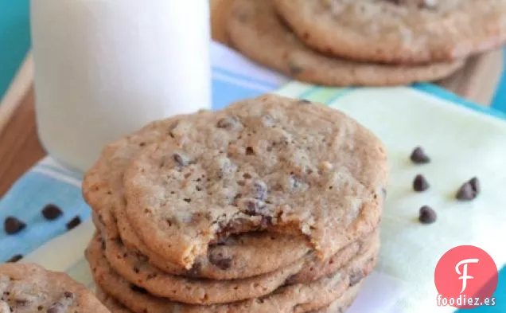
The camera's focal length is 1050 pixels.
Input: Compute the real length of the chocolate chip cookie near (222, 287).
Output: 80 millimeters.
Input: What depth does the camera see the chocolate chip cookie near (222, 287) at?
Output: 325 millimeters.
